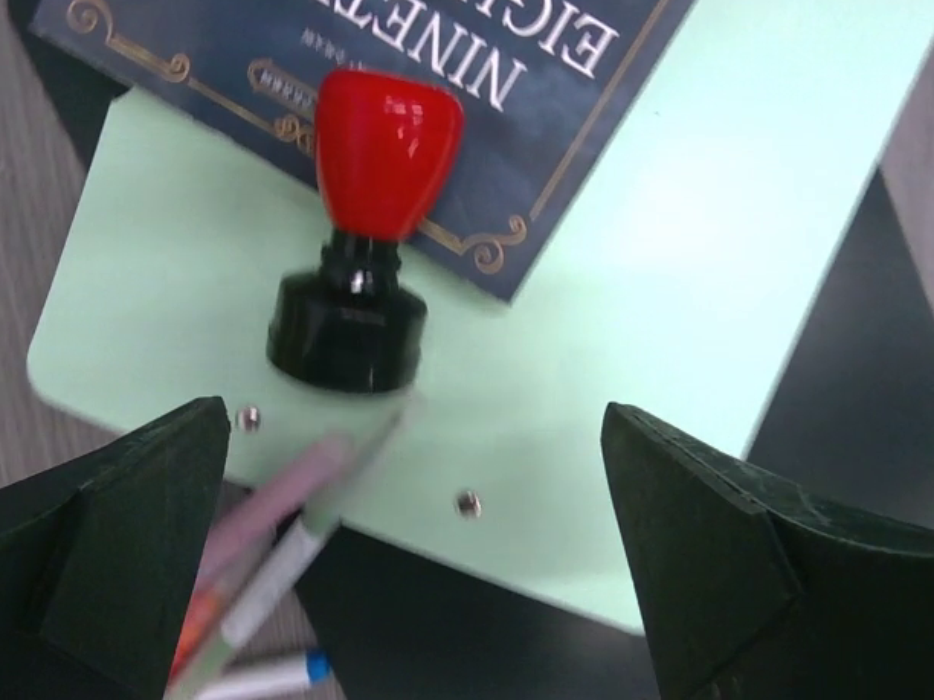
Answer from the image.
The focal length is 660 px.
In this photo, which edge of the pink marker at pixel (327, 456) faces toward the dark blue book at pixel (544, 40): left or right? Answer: right
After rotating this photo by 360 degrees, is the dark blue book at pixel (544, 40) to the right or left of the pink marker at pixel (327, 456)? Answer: right
